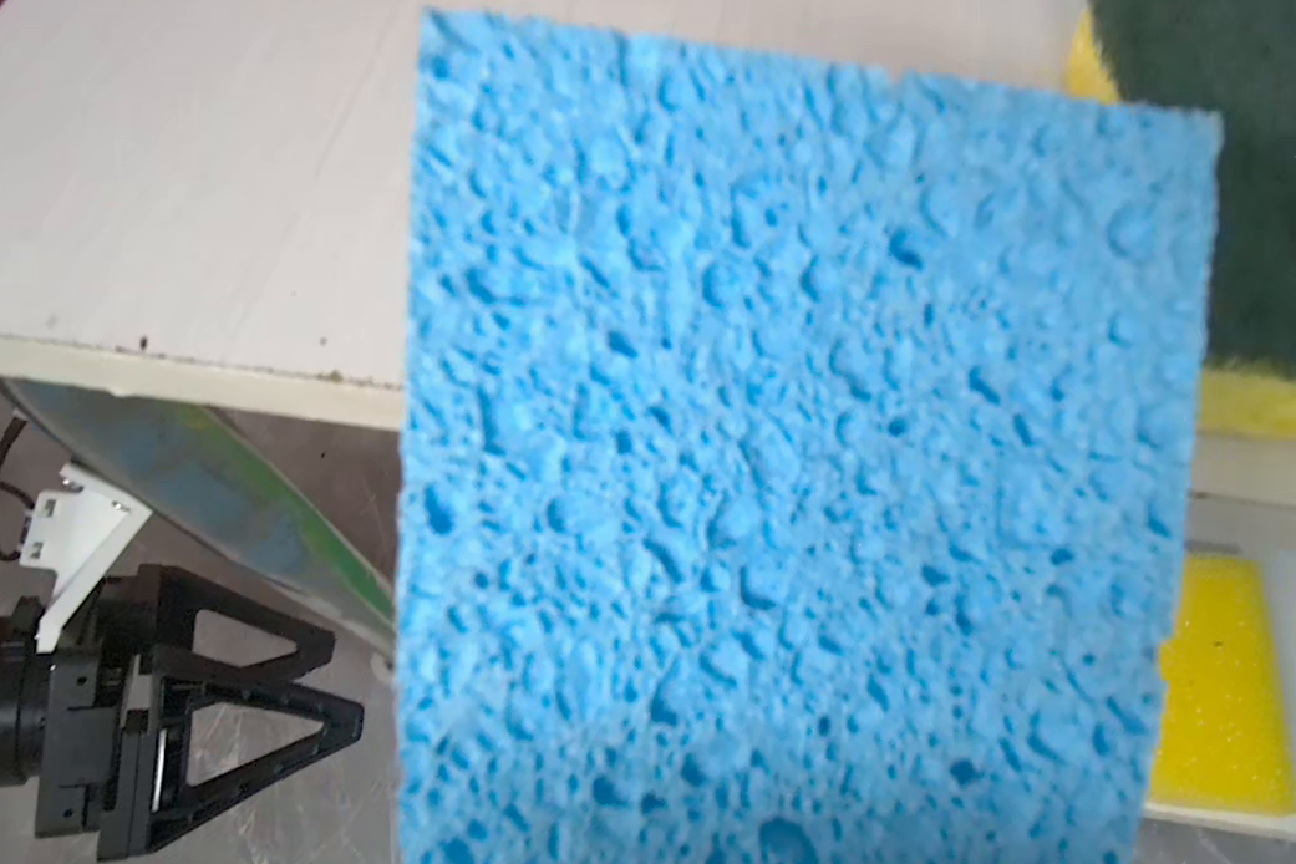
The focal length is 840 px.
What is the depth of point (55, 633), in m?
0.296
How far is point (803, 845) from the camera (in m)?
0.081
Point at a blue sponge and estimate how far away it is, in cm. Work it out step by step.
Position in the image: (811, 311)
Endpoints: (401, 618), (1154, 662)
Apparent size = √((1154 − 401)² + (662 − 618)²) = 754 px
Physical size ≈ 7.1 cm
Distance = focal length × physical size / apparent size = 840 × 7.1 / 754 = 7.9 cm
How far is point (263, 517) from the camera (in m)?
0.287
